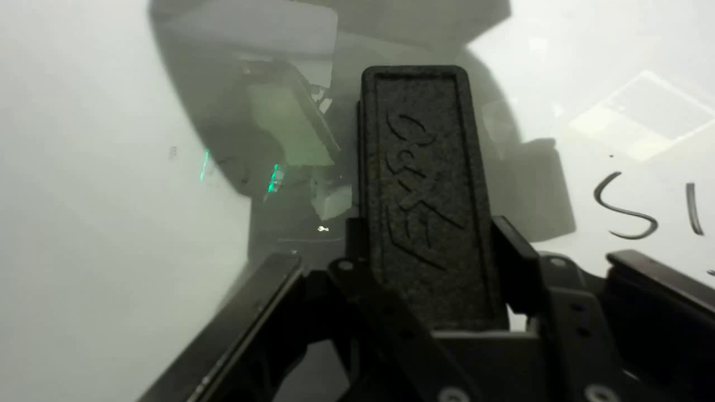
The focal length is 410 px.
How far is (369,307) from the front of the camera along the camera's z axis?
0.096m

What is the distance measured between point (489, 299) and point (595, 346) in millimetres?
58

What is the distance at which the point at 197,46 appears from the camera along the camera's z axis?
0.218 m

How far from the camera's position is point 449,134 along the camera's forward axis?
0.555 ft

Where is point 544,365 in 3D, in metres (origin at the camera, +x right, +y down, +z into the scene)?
(0.039, 0.035, 0.086)

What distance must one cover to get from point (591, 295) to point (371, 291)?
0.178 ft

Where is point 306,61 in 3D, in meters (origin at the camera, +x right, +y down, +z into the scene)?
(-0.027, -0.075, 0.219)

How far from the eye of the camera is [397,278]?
14.2 cm

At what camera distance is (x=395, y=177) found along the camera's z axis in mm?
160

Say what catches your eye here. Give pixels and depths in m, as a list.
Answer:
- black eraser (422, 168): 0.162 m

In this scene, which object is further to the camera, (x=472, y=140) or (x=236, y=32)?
(x=236, y=32)

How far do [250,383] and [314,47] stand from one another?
0.600 ft

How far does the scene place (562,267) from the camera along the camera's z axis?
12.1 cm

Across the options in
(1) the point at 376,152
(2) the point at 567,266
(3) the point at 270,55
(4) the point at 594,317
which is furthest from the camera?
(3) the point at 270,55

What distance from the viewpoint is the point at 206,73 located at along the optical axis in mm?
214

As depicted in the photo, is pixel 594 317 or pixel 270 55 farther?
pixel 270 55

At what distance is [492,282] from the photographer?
0.462 feet

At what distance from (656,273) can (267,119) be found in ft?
0.566
